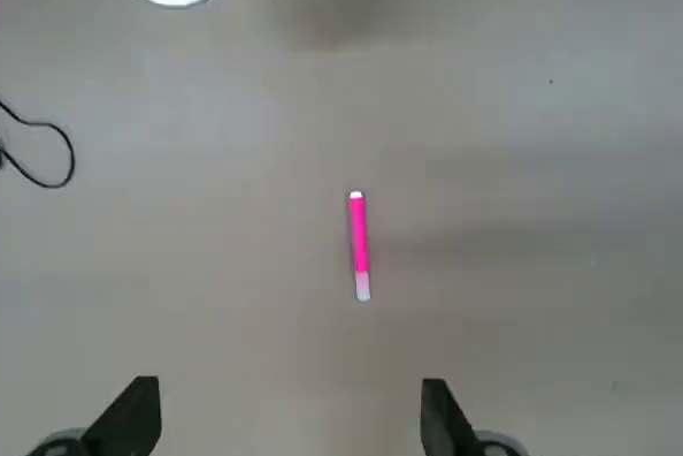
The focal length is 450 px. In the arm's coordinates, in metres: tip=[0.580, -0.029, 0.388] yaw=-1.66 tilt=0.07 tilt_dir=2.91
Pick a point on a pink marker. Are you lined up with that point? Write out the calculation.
Pink marker: at (359, 244)
Where the gripper would land: (319, 218)
Error right in the image ≈ 0.049 m
Error up in the image ≈ -0.031 m
Image right, in the arm's axes = (cos(yaw), sin(yaw)) = (cos(-1.66), sin(-1.66)) = (-0.089, -0.996)
Image up, in the arm's axes = (-sin(yaw), cos(yaw)) = (0.996, -0.089)
Move = error right · image right + error up · image up = 0.049 · (-0.089, -0.996) + (-0.031) · (0.996, -0.089) = (-0.035, -0.046) m
Target = tip + move = (0.580, -0.029) + (-0.035, -0.046) = (0.545, -0.075) m
Distance to move = √((-0.035)² + (-0.046)²) = 0.058 m
Lined up (within 0.02 m)? 0.058 ≥ 0.02, so no
